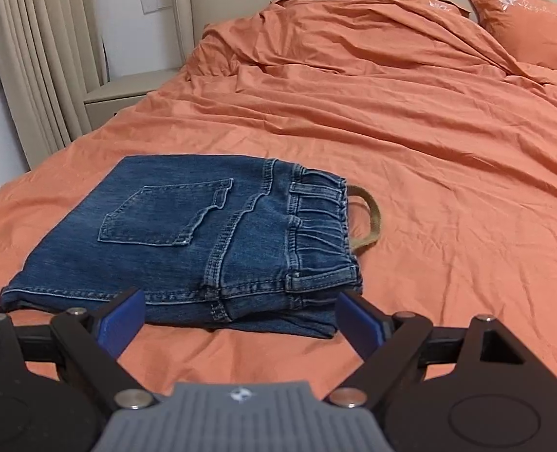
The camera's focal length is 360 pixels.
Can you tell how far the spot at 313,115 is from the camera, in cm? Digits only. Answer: 61.9
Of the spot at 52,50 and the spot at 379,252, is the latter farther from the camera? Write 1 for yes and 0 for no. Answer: 0
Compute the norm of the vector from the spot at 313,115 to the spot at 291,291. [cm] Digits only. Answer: 42.6
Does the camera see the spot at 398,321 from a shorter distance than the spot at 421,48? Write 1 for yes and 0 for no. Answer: 1
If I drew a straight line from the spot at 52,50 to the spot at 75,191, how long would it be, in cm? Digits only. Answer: 102.0
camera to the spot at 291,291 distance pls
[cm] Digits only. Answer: 27.4
